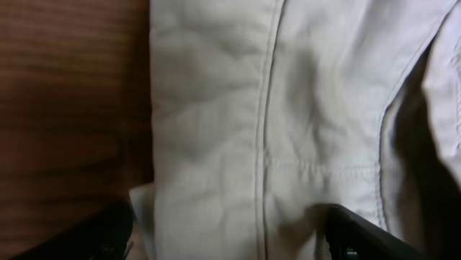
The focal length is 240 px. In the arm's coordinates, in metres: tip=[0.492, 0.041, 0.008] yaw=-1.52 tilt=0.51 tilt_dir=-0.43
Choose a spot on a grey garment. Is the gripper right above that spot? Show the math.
Grey garment: pixel (266, 133)
Where the gripper would land: (229, 213)
Offset right in the picture ≈ 0.012 m
Offset up in the picture ≈ 0.033 m
Picture right, in the arm's axes = (cos(yaw), sin(yaw)) = (cos(-1.52), sin(-1.52)) = (0.051, -0.999)
Picture up, in the arm's axes = (-sin(yaw), cos(yaw)) = (0.999, 0.051)
Move = offset right × picture right + offset up × picture up = 0.012 × (0.051, -0.999) + 0.033 × (0.999, 0.051) = (0.034, -0.010) m
Goal = tip + move = (0.492, 0.041) + (0.034, -0.010) = (0.526, 0.031) m
Distance to move = √(0.034² + (-0.010)²) = 0.035 m
Lined up (within 0.02 m)? 0.035 ≥ 0.02, so no
